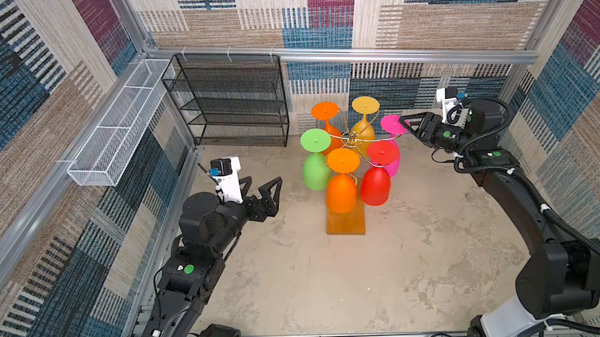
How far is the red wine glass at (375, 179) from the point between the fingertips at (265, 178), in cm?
27.6
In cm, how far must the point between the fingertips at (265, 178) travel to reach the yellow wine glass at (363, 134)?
34.3
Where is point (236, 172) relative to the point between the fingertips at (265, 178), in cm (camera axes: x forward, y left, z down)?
-10.2, 3.4, -1.7
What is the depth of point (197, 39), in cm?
94.1
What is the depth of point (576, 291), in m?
0.460
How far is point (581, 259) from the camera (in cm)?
47.9
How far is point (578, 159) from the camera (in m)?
0.812
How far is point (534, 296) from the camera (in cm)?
47.4
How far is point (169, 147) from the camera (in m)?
1.109
